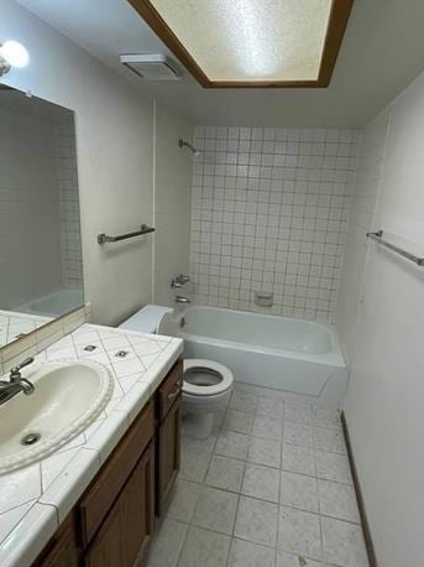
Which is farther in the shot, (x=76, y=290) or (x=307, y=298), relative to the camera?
(x=307, y=298)

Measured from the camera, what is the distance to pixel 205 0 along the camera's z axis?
0.99m

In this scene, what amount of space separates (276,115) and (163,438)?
222cm

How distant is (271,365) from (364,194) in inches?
59.3

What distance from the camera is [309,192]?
2704 millimetres

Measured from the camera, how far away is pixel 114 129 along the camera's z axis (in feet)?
5.37

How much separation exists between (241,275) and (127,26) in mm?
2295

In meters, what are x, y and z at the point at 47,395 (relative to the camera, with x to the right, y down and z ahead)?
(-0.60, 0.40, 1.18)

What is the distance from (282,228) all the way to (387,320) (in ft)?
5.17

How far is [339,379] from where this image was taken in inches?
88.5

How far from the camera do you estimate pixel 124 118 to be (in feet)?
5.60

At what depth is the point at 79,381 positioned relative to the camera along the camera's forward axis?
122 cm

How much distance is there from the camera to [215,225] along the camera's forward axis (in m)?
3.02

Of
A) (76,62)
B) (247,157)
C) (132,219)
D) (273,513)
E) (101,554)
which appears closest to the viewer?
(101,554)

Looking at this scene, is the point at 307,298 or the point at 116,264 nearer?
the point at 116,264

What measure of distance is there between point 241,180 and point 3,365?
7.72ft

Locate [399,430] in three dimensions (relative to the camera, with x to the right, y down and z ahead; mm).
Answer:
(767, 587, 1234)

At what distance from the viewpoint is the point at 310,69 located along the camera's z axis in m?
1.42

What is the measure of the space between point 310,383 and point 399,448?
112 cm

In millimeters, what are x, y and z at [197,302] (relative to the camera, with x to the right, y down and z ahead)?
(-148, 187, 3289)

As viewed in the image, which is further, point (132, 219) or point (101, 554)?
point (132, 219)

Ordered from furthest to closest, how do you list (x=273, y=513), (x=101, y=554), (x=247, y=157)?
(x=247, y=157), (x=273, y=513), (x=101, y=554)

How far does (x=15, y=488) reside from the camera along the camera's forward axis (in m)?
0.76
